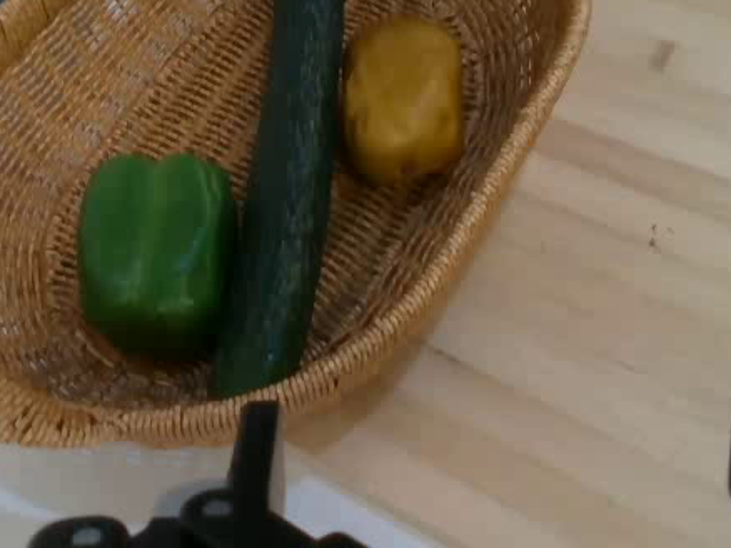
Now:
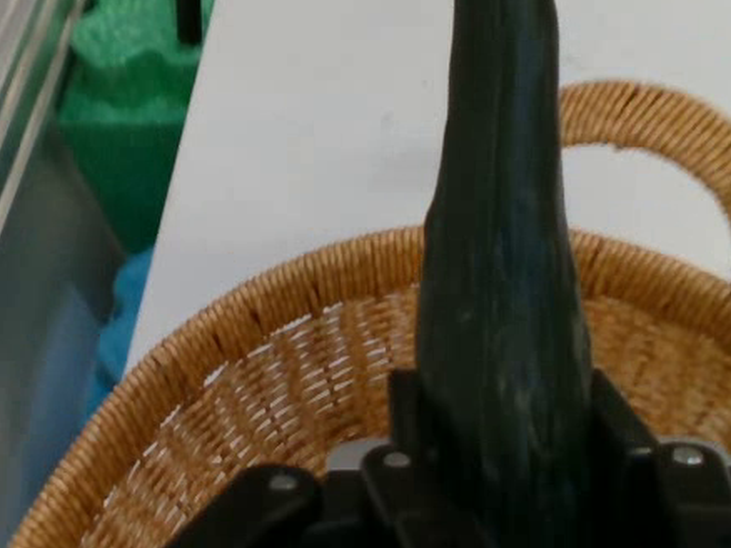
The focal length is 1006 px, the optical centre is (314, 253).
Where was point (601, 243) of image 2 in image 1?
out of view
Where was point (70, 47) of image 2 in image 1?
out of view
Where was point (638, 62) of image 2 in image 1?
out of view
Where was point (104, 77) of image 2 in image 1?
out of view
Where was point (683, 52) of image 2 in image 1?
out of view
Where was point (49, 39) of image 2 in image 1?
out of view
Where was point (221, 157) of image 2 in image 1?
out of view
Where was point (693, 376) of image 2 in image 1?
out of view
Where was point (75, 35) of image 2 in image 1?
out of view
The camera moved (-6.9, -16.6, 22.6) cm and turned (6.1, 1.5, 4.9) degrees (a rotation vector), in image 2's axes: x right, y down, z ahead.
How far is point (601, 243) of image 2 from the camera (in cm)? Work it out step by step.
Match in image 1: out of view, so can't triangulate
Depth by eye: about 32.3 cm
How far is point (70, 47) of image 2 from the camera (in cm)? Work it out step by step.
Match in image 1: out of view, so can't triangulate
Depth by eye: about 68.7 cm
